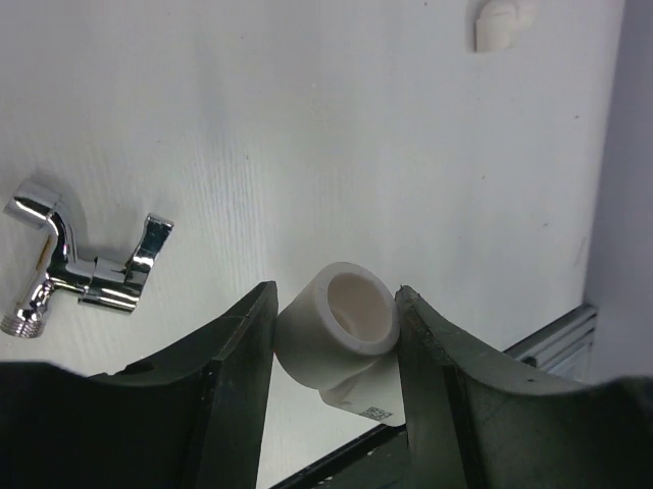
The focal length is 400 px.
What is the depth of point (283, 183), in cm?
30.7
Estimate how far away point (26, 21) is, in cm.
20.3
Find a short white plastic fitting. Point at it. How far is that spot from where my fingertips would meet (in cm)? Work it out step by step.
Where the fingertips would meet: at (334, 296), depth: about 14.9 cm
Short white plastic fitting: at (342, 337), depth: about 11.6 cm
Forward = object depth - fingertip depth = 11.6 - 14.9 = -3.3 cm
Right of the fingertips: about 0.2 cm
Down from the fingertips: about 0.8 cm
Total distance = sqrt(forward^2 + right^2 + down^2) = sqrt((-3.3)^2 + 0.2^2 + 0.8^2) = 3.4 cm
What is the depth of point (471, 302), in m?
0.490
